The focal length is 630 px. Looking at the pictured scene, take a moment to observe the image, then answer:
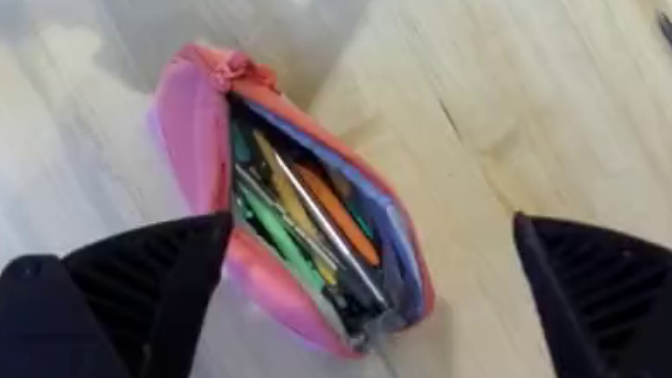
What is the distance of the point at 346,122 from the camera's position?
456 millimetres

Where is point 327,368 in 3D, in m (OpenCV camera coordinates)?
(-0.006, 0.123, 0.435)

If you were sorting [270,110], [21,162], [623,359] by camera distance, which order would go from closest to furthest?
[623,359]
[270,110]
[21,162]

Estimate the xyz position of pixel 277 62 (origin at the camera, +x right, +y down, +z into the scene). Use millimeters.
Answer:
(-42, -91, 452)

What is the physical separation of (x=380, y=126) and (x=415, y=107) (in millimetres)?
31

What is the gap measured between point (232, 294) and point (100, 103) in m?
0.16

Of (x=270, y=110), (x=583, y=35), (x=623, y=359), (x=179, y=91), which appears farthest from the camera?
(x=583, y=35)

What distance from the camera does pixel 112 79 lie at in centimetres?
43.1

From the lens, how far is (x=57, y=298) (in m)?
0.14

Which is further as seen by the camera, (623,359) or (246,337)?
(246,337)

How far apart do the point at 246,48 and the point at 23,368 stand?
1.175 feet

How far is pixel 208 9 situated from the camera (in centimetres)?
44.8

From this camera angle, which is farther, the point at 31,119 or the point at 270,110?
the point at 31,119

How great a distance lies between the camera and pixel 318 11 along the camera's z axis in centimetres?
46.2

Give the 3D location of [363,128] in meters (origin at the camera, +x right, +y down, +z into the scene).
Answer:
(0.020, -0.045, 0.458)

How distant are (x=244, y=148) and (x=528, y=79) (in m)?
0.23

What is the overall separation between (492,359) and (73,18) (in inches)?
14.90

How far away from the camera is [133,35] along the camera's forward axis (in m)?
0.44

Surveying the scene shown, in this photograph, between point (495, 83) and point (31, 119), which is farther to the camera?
point (495, 83)

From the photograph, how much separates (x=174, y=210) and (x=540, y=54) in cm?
30.4

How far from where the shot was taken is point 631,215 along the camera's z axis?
48.8cm

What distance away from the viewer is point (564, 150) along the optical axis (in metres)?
0.48

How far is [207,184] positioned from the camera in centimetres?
35.9
